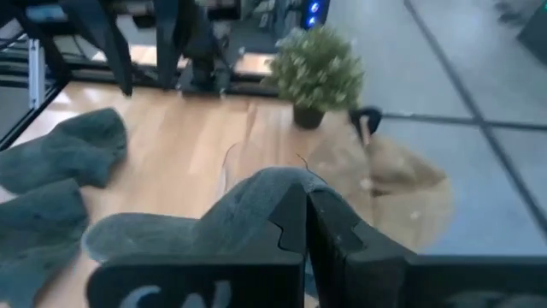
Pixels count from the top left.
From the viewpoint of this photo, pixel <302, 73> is 0.5m away.
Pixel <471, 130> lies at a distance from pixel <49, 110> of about 2.3m.
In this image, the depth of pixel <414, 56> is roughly 2.6m.
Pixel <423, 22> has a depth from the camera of 3.1m.
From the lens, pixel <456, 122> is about 2.0m away.
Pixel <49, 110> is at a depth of 0.6m.
